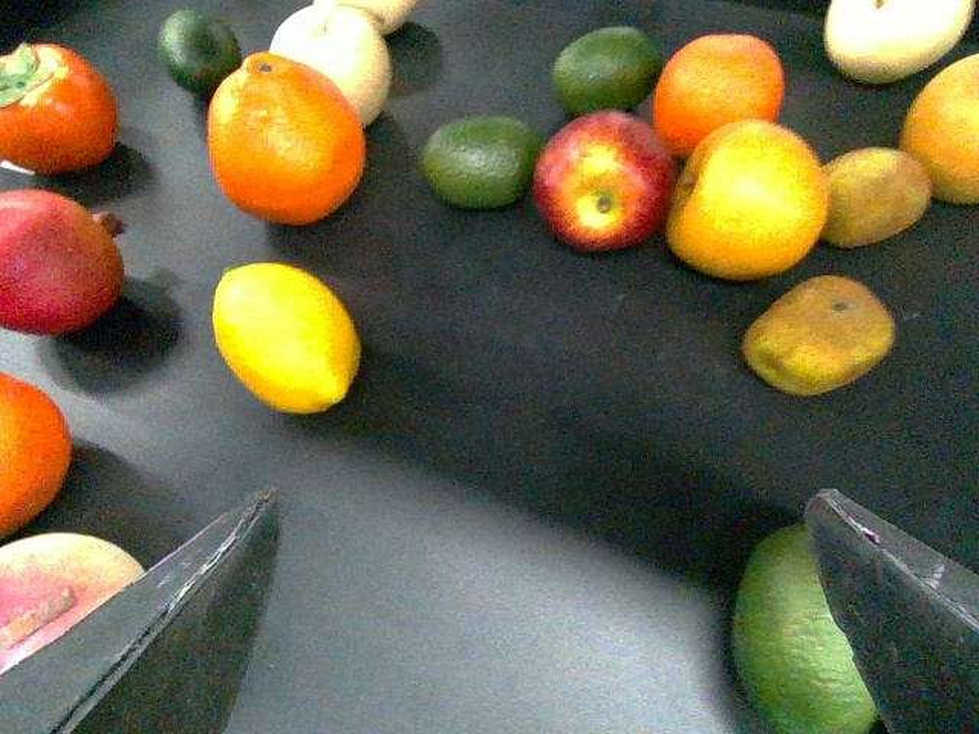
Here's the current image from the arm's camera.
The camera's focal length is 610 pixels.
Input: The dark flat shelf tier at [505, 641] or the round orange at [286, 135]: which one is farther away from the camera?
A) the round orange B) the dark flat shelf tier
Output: A
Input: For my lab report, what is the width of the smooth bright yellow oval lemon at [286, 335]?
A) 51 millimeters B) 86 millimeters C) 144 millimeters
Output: B
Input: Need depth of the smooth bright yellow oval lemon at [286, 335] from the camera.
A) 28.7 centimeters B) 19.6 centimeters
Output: A
